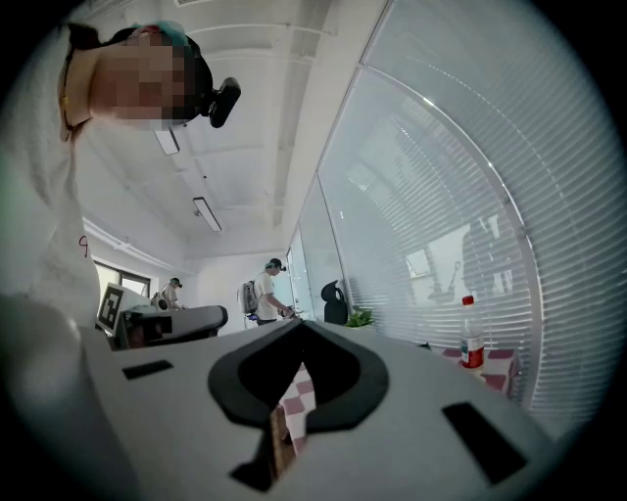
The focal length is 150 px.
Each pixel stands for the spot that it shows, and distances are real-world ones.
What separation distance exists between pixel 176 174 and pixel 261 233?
2.776m

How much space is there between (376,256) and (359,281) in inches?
11.00

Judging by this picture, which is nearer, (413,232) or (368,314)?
(413,232)

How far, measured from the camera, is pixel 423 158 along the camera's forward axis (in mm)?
474

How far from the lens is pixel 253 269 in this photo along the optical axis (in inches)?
158.59

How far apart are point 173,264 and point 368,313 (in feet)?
14.771

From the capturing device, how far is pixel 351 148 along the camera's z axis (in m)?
0.953

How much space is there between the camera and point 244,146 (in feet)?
6.953

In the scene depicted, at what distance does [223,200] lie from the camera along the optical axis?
3.139 meters

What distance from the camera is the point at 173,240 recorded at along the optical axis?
3.261 meters

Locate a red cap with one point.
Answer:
[467,300]

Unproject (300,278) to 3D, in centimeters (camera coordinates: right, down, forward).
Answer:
(-13.3, 57.6, 284.4)

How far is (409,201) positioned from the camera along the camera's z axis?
0.596m

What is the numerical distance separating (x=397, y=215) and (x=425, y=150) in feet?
1.099

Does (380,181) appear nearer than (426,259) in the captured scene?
No

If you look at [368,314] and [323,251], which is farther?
[323,251]

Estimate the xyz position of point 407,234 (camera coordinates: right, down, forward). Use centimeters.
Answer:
(48.3, -7.0, 63.5)

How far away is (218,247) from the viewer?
13.224 feet
